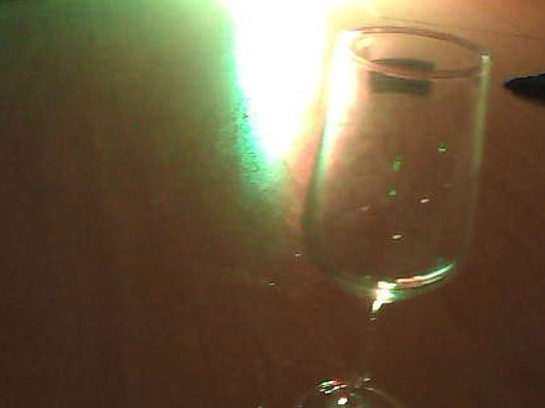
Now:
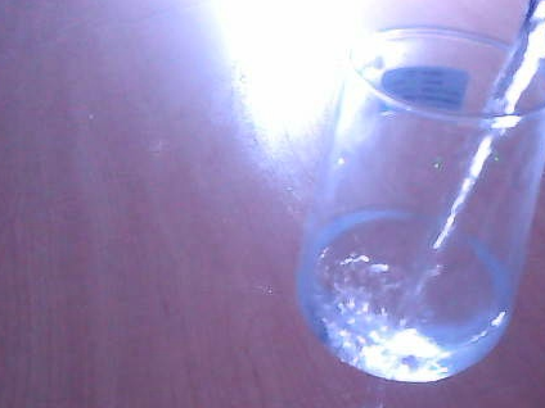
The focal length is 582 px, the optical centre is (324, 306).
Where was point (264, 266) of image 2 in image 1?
[266, 264]
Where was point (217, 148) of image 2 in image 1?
[224, 172]
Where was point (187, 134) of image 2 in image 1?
[196, 161]
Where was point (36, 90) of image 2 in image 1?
[61, 125]
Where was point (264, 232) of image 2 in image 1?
[266, 238]
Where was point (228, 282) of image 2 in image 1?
[234, 277]
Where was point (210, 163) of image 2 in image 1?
[217, 184]
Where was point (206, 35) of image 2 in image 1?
[212, 82]
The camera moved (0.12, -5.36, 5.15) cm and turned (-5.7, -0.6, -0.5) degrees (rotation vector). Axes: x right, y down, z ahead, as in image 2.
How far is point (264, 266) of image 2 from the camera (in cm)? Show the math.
Same point in image 1: (266, 264)
Lens distortion: small
With the camera's turn undone = (266, 264) rotated by (5.7, 0.6, 0.5) degrees = (272, 205)
Parallax in y = 205 - 266 = -61 px
Pixels from centre = 205 - 306 = -101 px
Depth = (focal length * move down - pixels from centre * move ahead) / parallax = (582 * (-5.36) - (-101) * 5.15) / (-61) = (-3119.52 - (-520.15)) / (-61) = -2599.37 / (-61) = 42.6 cm
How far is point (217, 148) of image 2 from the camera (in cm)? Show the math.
Same point in image 1: (224, 172)
Lens distortion: small
With the camera's turn undone = (224, 172) rotated by (5.7, 0.6, 0.5) degrees = (229, 109)
Parallax in y = 109 - 148 = -39 px
Pixels from centre = 109 - 306 = -197 px
Depth = (focal length * move down - pixels from centre * move ahead) / parallax = (582 * (-5.36) - (-197) * 5.15) / (-39) = (-3119.52 - (-1014.55)) / (-39) = -2104.97 / (-39) = 54.0 cm
